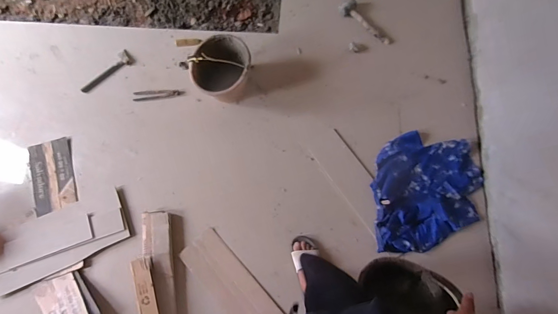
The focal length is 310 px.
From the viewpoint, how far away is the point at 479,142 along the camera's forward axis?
140.0 centimetres

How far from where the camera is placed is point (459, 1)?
5.332 ft

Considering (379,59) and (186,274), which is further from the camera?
(379,59)

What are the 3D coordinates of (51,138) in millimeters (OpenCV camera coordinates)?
(-1073, -85, 1447)

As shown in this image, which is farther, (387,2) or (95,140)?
(387,2)

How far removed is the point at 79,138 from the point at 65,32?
1.930ft

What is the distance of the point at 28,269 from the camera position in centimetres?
127.2

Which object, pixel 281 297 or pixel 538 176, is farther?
pixel 281 297

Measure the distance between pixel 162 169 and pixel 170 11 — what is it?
86.7 cm

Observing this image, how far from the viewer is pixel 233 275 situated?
1.26 metres

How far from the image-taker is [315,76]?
1448 millimetres

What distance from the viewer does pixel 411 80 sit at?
1.52 meters

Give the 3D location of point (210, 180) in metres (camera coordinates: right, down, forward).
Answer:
(-0.302, 0.104, 1.357)

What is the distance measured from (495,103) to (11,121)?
2.22 meters

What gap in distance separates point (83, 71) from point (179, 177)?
0.75 m

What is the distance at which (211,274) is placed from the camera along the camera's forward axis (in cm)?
126.1

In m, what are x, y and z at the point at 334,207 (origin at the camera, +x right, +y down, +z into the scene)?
(0.243, 0.221, 1.335)

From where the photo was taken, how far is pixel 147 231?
128.4cm

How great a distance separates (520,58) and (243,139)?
44.86 inches

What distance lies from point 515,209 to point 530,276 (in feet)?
0.74

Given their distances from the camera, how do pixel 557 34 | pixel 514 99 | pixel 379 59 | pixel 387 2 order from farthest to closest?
pixel 387 2
pixel 379 59
pixel 514 99
pixel 557 34

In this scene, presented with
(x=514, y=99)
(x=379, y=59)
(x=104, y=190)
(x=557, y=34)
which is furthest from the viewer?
(x=379, y=59)

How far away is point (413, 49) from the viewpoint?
4.920 ft
